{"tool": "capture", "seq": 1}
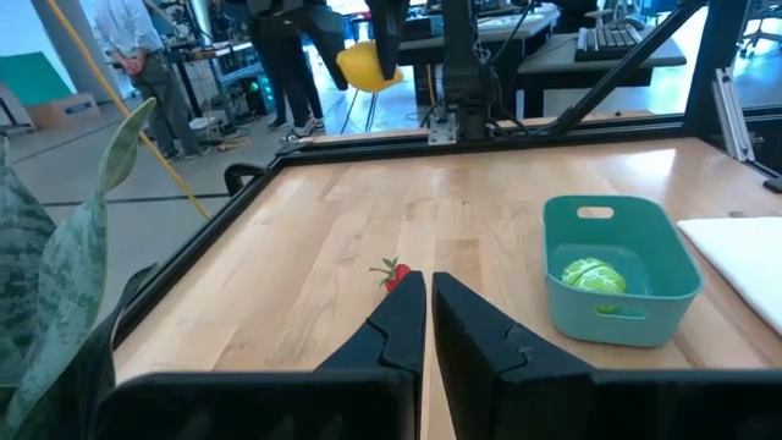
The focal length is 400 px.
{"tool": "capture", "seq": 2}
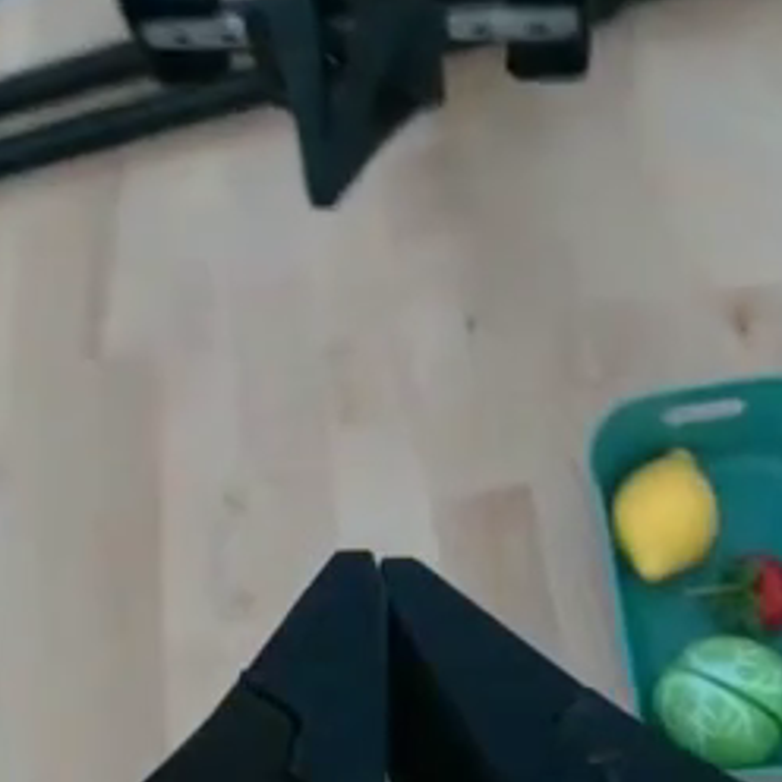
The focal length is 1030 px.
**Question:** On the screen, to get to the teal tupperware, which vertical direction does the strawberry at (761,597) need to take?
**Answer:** up

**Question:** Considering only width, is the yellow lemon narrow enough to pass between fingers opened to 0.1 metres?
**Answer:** yes

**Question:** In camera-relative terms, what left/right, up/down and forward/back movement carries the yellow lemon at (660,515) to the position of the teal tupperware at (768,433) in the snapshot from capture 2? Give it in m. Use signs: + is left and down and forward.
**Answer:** [-0.057, -0.034, 0.025]

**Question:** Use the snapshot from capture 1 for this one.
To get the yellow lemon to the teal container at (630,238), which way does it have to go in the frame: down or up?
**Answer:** down

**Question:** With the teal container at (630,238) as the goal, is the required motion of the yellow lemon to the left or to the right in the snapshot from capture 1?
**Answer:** right

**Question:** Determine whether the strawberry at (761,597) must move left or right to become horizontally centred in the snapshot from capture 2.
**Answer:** left

